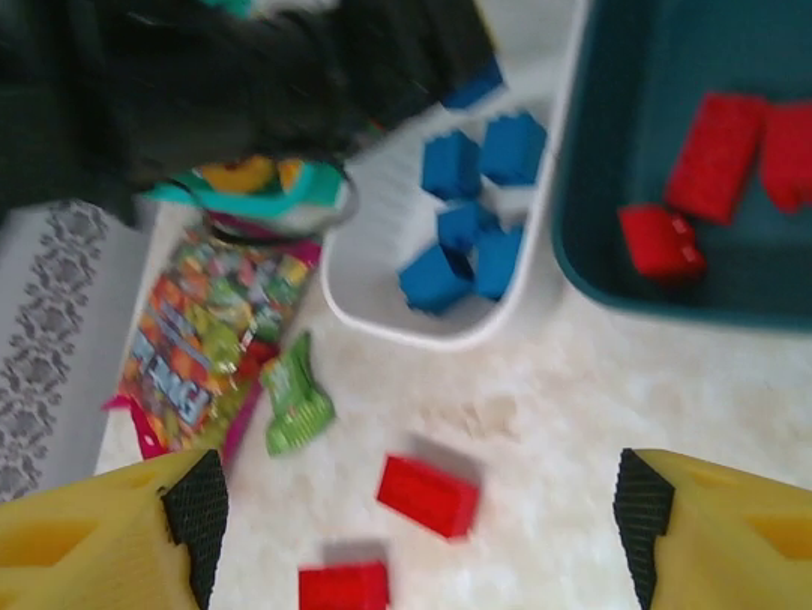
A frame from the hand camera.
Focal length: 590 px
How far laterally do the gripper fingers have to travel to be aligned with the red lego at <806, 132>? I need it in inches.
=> 7.1 in right.
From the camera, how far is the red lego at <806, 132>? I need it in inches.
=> About 10.7 in.
